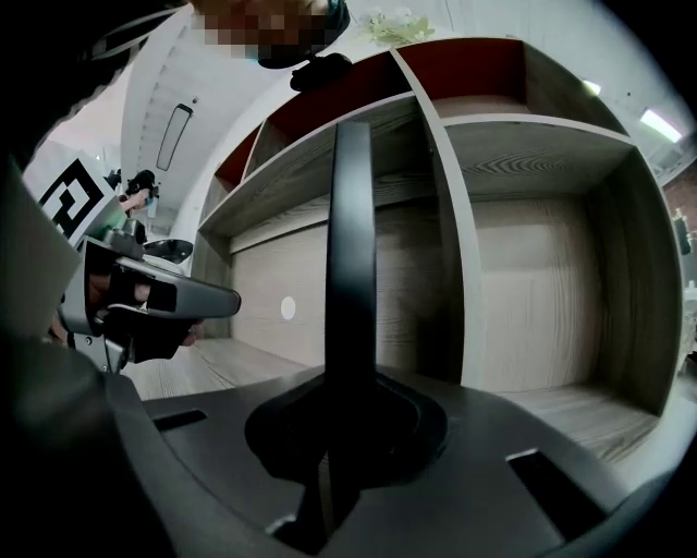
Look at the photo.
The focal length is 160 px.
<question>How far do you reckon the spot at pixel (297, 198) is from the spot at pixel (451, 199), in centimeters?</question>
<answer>31.1</answer>
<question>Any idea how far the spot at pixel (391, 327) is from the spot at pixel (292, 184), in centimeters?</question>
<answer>29.8</answer>
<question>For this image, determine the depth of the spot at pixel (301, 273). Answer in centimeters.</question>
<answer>33.3</answer>
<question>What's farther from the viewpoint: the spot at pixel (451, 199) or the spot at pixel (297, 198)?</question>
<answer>spot at pixel (297, 198)</answer>
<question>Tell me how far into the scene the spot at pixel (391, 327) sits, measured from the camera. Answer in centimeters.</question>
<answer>23.5</answer>
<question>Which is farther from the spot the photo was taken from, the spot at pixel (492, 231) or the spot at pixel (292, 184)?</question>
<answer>spot at pixel (292, 184)</answer>
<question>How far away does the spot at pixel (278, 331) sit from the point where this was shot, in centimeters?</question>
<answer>35.0</answer>
